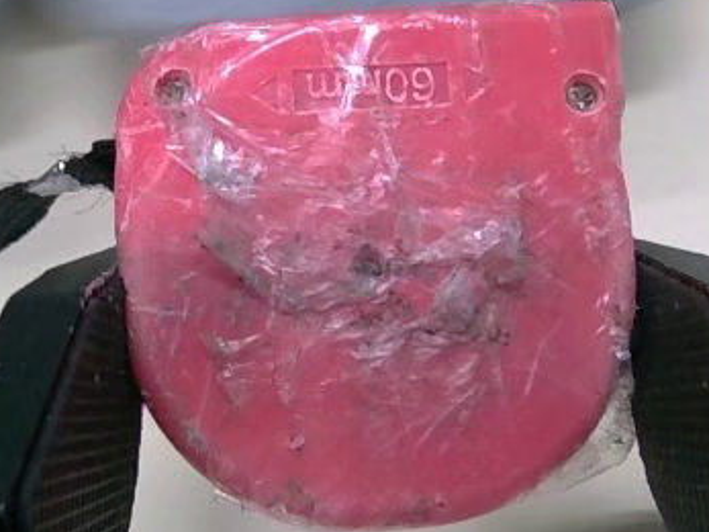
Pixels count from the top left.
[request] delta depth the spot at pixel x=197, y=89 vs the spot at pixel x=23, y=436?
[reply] 2.3 cm
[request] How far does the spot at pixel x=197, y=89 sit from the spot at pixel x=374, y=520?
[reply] 5.0 cm
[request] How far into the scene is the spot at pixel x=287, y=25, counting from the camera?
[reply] 8.8 cm
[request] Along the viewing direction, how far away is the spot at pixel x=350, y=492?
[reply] 8.5 cm
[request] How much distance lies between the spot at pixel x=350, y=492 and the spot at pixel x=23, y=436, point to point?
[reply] 3.5 cm
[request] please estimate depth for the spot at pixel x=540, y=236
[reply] 8.6 cm
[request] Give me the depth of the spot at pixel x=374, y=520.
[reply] 8.6 cm
